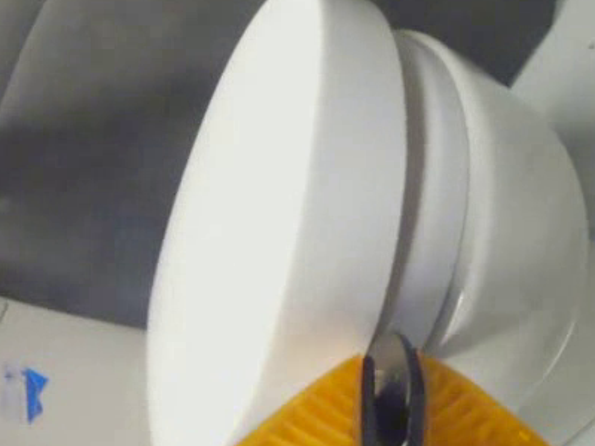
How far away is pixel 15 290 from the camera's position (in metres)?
0.770

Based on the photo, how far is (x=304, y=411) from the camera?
0.368 ft

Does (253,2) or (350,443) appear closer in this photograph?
(350,443)

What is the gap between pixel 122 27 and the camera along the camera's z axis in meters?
0.544

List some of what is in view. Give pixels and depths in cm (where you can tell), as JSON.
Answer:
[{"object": "toilet lid", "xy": [280, 246]}, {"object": "tank", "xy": [20, 402], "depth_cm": 36.3}, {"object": "bowl", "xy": [518, 217]}]

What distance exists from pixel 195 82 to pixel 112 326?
0.364m

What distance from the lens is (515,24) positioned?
1.981ft

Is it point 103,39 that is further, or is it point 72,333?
point 103,39

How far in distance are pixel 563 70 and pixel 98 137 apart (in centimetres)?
63.4

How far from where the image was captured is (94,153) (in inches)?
25.69

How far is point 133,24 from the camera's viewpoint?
544mm

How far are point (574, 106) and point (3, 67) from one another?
0.737 meters

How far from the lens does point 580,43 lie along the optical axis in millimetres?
506

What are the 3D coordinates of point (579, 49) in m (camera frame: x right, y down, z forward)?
(0.352, -0.250, 0.506)

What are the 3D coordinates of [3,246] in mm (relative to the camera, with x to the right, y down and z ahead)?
(-497, 57, 712)

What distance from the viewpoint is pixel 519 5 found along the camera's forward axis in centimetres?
58.6

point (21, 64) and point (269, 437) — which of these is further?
point (21, 64)

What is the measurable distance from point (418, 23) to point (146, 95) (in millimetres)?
385
